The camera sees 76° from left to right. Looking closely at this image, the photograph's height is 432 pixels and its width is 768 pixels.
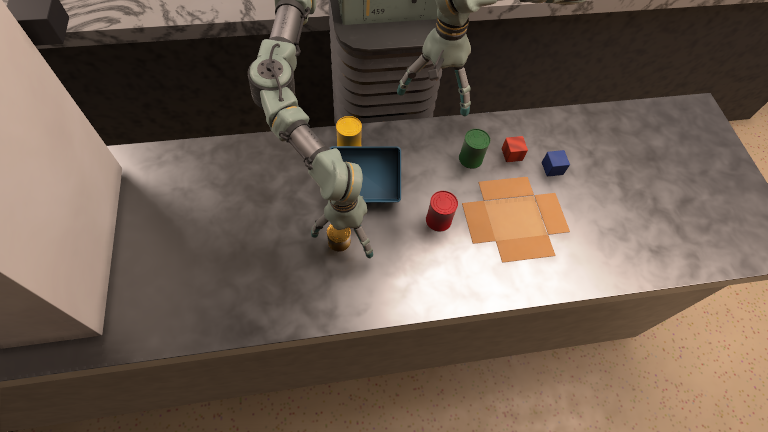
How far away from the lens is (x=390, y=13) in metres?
1.299

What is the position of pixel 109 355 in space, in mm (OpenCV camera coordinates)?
(-592, 301, 1062)

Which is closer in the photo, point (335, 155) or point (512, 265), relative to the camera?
point (335, 155)

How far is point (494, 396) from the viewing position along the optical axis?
197.7 cm

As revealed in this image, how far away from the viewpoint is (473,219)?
126.8cm

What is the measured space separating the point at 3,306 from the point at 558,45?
203.3 cm

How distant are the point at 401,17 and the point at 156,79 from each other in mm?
1078

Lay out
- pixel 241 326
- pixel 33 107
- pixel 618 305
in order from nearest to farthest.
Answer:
pixel 33 107, pixel 241 326, pixel 618 305

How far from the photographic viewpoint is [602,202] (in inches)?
52.05

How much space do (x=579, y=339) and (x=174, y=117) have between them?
188.6 centimetres

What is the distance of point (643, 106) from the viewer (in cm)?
150.2

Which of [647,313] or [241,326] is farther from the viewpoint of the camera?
[647,313]

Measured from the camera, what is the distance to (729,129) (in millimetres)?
1474

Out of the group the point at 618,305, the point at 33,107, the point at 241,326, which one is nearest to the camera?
the point at 33,107

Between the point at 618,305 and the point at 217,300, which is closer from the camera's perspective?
the point at 217,300

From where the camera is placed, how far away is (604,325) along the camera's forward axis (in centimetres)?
178.5

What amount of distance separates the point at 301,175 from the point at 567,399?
1447mm

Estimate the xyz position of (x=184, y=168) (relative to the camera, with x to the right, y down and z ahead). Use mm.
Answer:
(-529, -126, 1306)

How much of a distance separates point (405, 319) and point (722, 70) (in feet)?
7.263

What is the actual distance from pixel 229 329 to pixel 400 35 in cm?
85.2

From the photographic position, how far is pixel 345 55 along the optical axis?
1331mm

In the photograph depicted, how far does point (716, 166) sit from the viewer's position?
1402 millimetres

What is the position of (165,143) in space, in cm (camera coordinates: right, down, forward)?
(-59.6, -19.8, 134.2)
